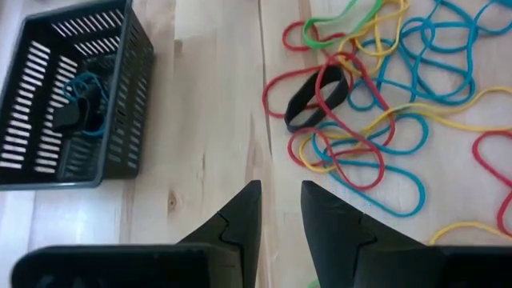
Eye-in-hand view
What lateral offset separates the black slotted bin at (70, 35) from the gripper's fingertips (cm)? left: 18.7
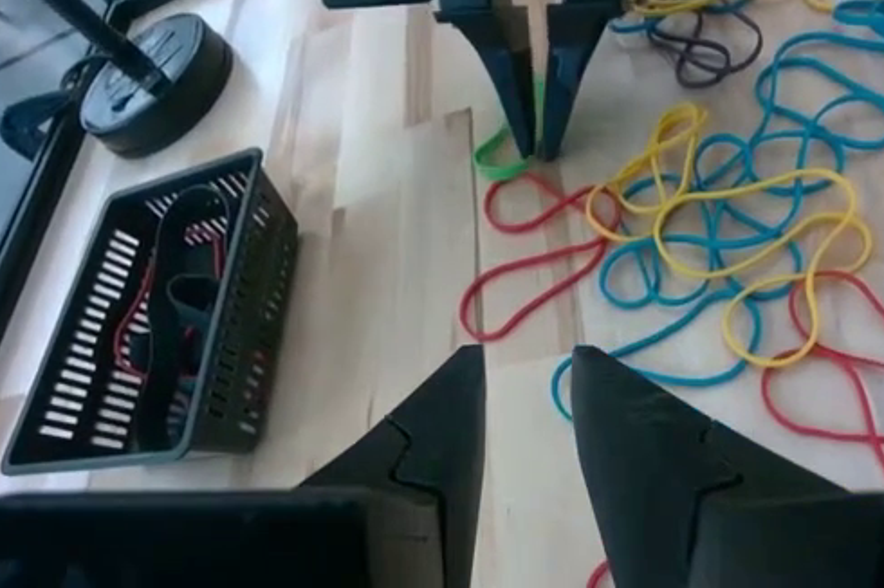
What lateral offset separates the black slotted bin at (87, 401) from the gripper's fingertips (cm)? left: 20.5
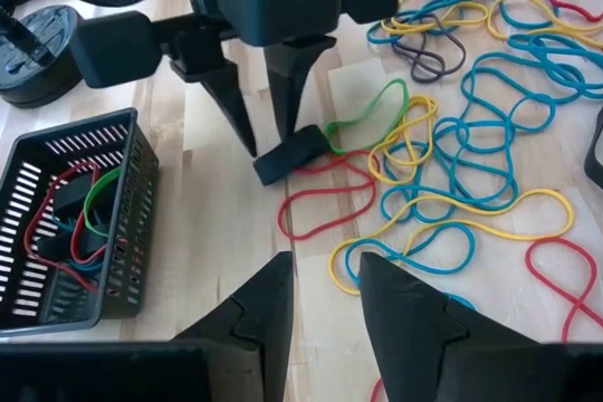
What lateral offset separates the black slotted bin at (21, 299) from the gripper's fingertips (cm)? left: 20.8
